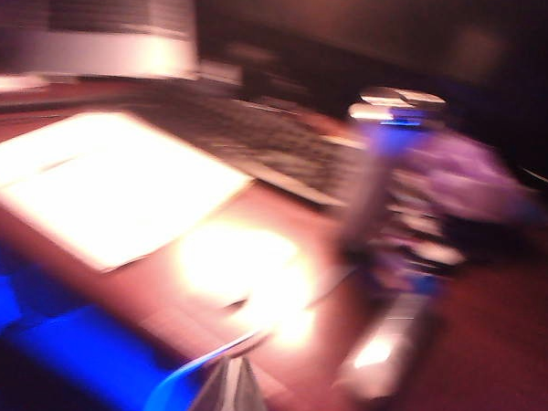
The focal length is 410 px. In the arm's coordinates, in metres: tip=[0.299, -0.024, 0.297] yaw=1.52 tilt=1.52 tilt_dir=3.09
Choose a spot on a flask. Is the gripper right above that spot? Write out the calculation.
Flask: pixel (377, 173)
Spot straight below the gripper: below the picture
Gap right in the picture ≈ 0.132 m
Gap up in the picture ≈ 0.345 m
Picture right, in the arm's axes = (cos(yaw), sin(yaw)) = (cos(1.52), sin(1.52)) = (0.051, 0.999)
Picture up, in the arm's axes = (-sin(yaw), cos(yaw)) = (-0.999, 0.051)
Move = gap right × picture right + gap up × picture up = 0.132 × (0.051, 0.999) + 0.345 × (-0.999, 0.051) = (-0.338, 0.149) m
Goal = tip + move = (0.299, -0.024) + (-0.338, 0.149) = (-0.039, 0.125) m
Distance to move = √((-0.338)² + 0.149²) = 0.369 m
Lined up (within 0.02 m)? 0.369 ≥ 0.02, so no
